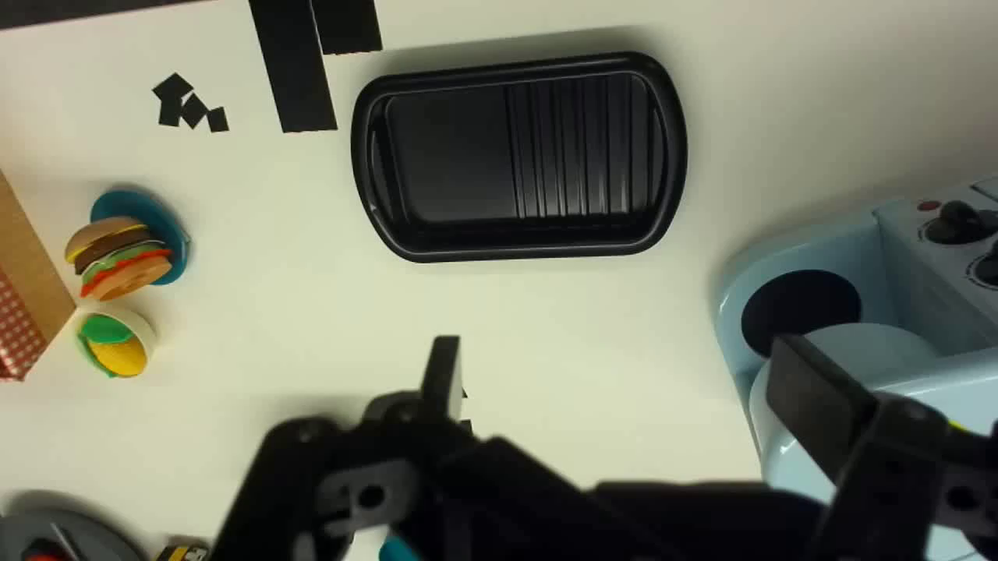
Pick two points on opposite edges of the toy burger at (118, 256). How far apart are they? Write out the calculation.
Real size ≈ 6.9 cm
Edge pixels: (104, 219), (132, 290)
Size in the image = √((132 - 104)² + (290 - 219)²) = 76 px
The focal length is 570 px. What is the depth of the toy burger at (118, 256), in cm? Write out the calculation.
Depth = focal length · real size / size in the image = 570 · 6.9 / 76 = 51.8 cm
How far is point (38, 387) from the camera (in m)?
0.701
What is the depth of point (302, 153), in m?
0.498
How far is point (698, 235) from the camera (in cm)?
47.5
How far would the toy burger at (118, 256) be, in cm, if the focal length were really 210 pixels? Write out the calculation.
Depth = focal length · real size / size in the image = 210 · 6.9 / 76 = 19.1 cm
